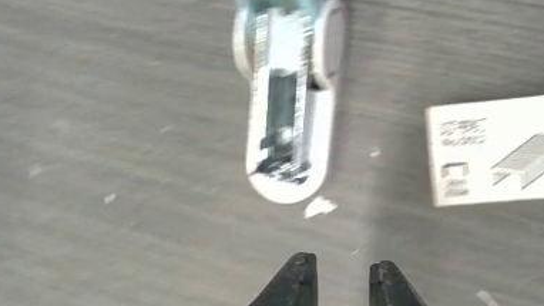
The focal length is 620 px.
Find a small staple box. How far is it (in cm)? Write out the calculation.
Pixel: (530, 148)
Endpoints: (523, 98), (530, 198)
Span in the image = sqrt((530 - 523)^2 + (198 - 98)^2) = 100 px
Physical span ≈ 2.8 cm
Depth = focal length * physical span / span in the image = 620 * 2.8 / 100 = 17.4 cm
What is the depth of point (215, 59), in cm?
21.3
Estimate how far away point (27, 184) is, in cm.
24.0
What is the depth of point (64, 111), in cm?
23.1
